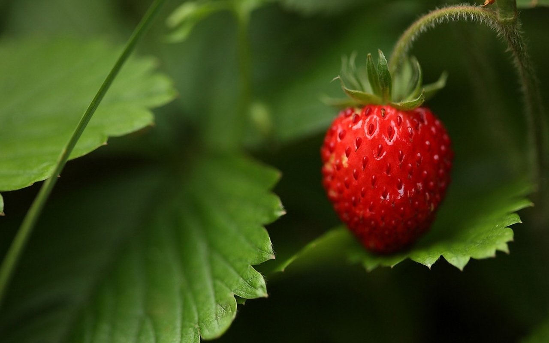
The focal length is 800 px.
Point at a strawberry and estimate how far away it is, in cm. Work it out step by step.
Position in the image: (386, 163)
Edges: (380, 51), (388, 252)
Size in pixels = sqrt((388 - 380)**2 + (252 - 51)**2) = 201 px
Physical size ~ 2.0 cm
Depth = focal length * physical size / size in pixels = 800 * 2.0 / 201 = 8.0 cm
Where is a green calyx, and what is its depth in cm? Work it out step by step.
Position in the image: (385, 84)
Edges: (335, 78), (443, 86)
Size in pixels = sqrt((443 - 335)**2 + (86 - 78)**2) = 108 px
Physical size ~ 1.1 cm
Depth = focal length * physical size / size in pixels = 800 * 1.1 / 108 = 8.1 cm
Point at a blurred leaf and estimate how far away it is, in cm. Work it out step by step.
Position in the image: (443, 234)
Edges: (276, 269), (531, 203)
Size in pixels = sqrt((531 - 276)**2 + (269 - 203)**2) = 263 px
Physical size ~ 2.7 cm
Depth = focal length * physical size / size in pixels = 800 * 2.7 / 263 = 8.2 cm
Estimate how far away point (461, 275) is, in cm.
10.4
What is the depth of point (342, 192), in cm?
8.1
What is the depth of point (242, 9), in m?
0.095
